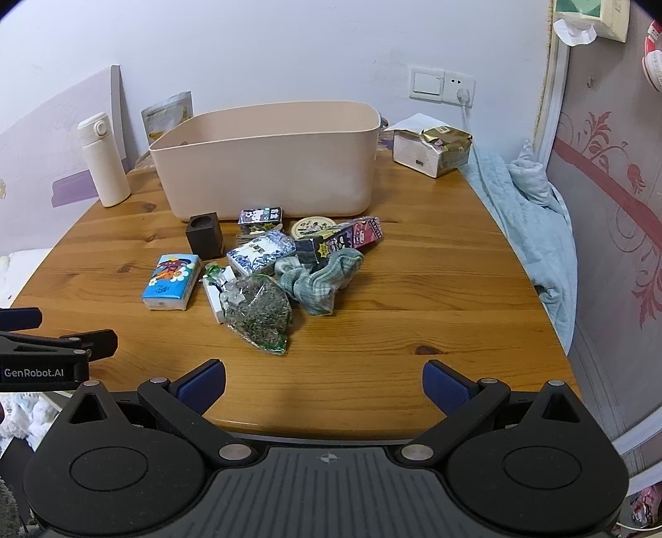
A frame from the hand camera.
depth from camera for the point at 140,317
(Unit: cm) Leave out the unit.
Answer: 27.5
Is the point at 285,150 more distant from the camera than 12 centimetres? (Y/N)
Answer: Y
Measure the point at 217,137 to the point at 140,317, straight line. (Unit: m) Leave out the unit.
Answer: 0.355
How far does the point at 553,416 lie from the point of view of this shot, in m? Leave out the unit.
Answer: 0.070
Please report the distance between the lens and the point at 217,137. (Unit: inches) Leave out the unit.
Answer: 18.5
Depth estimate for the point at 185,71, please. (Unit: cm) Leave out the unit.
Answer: 59.0
